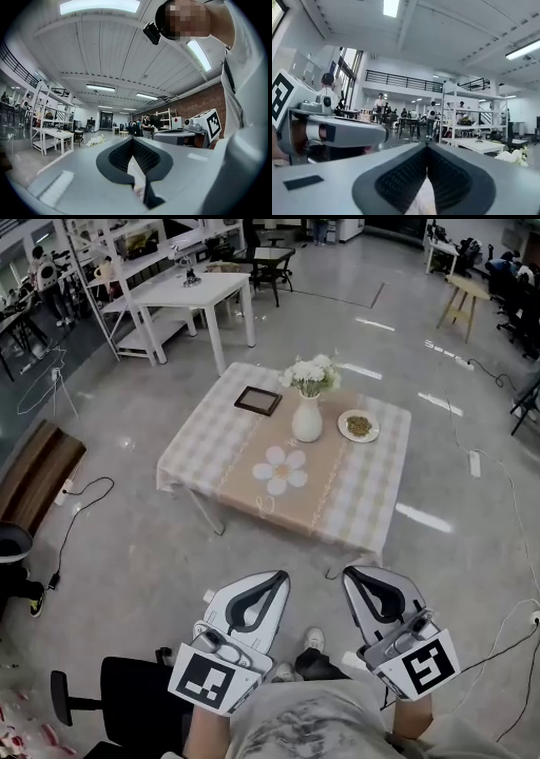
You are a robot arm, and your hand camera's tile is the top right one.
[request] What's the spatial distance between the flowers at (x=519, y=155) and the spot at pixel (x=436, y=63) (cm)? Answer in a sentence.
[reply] Between the flowers at (x=519, y=155) and the spot at pixel (x=436, y=63), the distance is 302.4 centimetres.
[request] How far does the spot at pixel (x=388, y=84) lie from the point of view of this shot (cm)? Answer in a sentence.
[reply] The z-distance from the camera to the spot at pixel (x=388, y=84) is 607.5 centimetres.
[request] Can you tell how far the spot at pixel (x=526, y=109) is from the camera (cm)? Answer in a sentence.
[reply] The spot at pixel (x=526, y=109) appears at a camera distance of 406.3 centimetres.
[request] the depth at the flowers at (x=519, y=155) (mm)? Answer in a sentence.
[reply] The depth of the flowers at (x=519, y=155) is 382 millimetres.
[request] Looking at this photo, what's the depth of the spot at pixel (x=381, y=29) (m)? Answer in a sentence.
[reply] Seen from the camera, the spot at pixel (x=381, y=29) lies at a depth of 2.279 metres.
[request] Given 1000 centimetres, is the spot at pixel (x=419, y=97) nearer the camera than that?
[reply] yes
